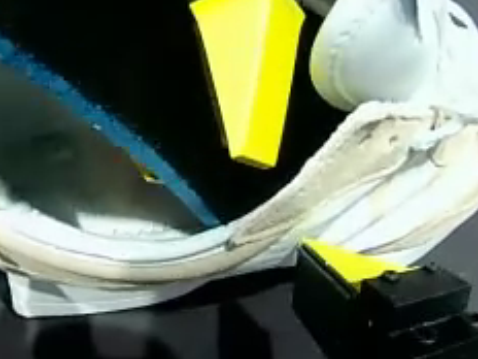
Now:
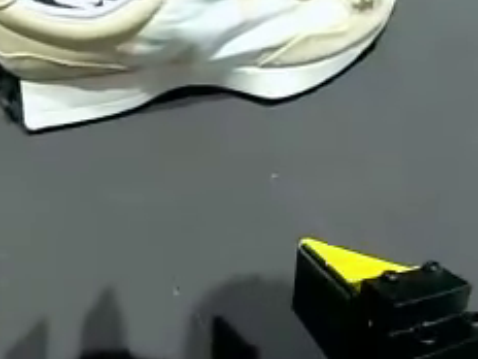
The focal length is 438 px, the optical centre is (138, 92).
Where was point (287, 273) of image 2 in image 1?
out of view
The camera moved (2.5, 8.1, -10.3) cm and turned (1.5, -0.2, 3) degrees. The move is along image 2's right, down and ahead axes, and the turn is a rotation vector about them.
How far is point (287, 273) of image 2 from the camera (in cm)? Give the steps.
In image 1: out of view, so can't triangulate
Depth by eye ≈ 21.0 cm
